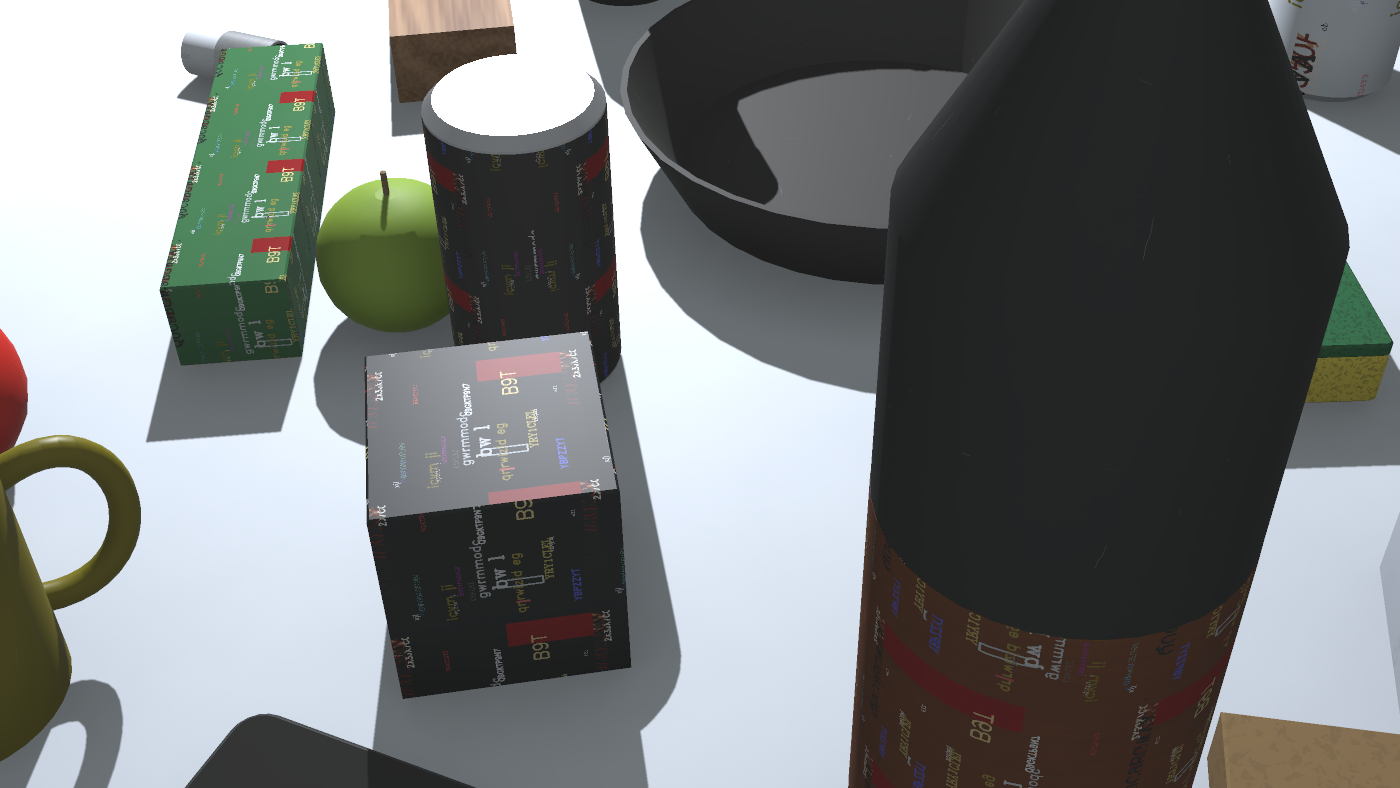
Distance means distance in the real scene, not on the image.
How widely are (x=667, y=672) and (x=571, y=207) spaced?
168 mm

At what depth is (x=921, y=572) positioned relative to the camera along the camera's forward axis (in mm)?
348

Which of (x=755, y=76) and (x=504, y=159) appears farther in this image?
(x=755, y=76)

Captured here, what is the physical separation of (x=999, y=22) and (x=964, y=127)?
0.54 meters

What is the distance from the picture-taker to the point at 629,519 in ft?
1.92

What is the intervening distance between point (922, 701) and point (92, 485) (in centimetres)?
36.3

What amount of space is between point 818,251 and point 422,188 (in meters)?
0.16

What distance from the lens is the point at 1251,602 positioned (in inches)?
21.67

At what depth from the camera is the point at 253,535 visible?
582 millimetres

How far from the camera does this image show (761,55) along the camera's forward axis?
82.1 cm

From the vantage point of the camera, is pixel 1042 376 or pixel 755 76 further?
pixel 755 76

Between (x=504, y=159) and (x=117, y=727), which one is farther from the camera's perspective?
(x=504, y=159)

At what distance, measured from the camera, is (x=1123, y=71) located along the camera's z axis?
0.28m

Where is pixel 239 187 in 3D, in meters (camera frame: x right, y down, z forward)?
(-0.194, -0.087, 0.686)

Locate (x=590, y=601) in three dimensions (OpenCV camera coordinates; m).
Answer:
(-0.034, 0.065, 0.509)

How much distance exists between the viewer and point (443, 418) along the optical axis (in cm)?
50.6

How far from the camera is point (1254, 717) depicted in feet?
1.59
